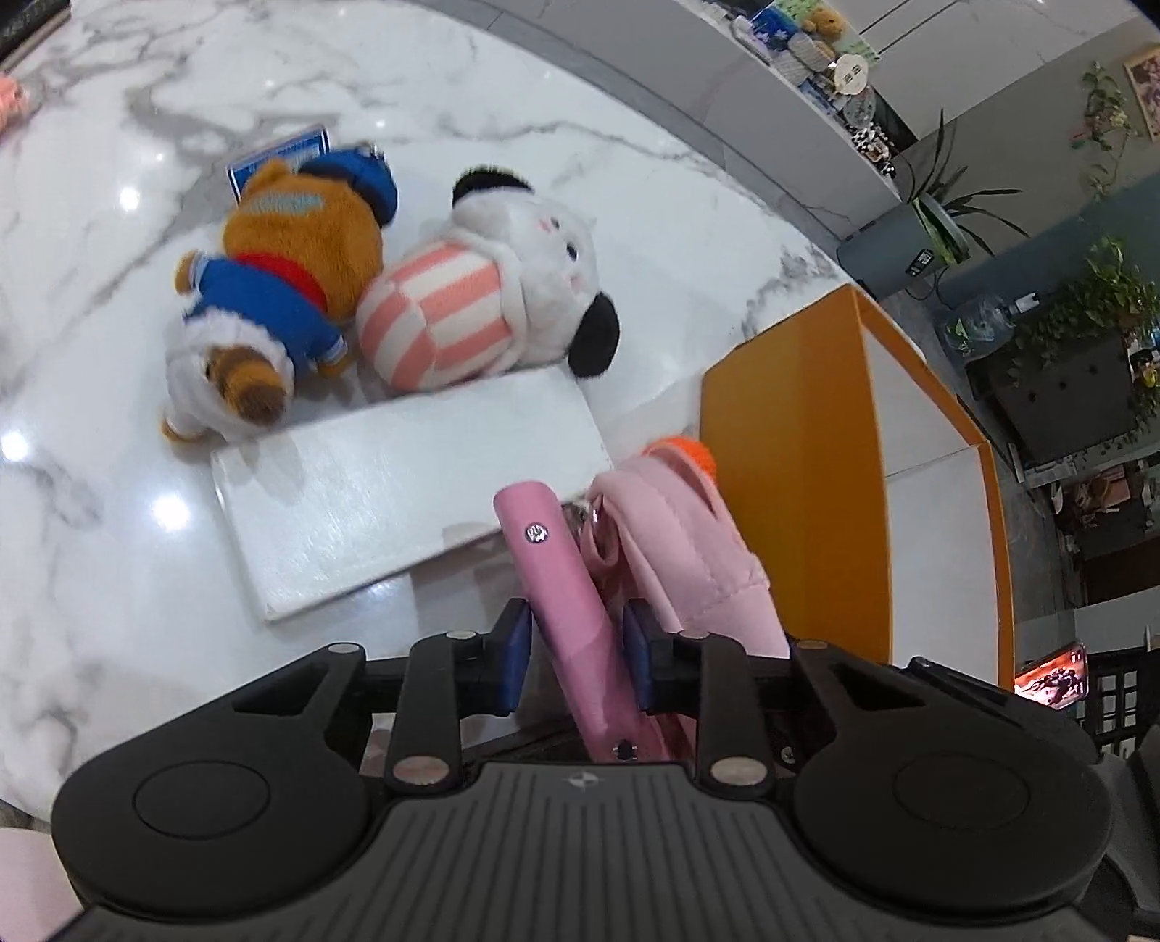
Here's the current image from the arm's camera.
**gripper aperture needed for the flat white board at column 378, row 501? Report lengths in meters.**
0.056

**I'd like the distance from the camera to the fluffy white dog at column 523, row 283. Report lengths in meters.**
0.183

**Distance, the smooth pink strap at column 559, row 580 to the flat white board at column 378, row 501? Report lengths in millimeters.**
71

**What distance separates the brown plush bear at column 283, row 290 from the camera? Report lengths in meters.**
0.142

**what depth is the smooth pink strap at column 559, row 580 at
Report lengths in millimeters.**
135

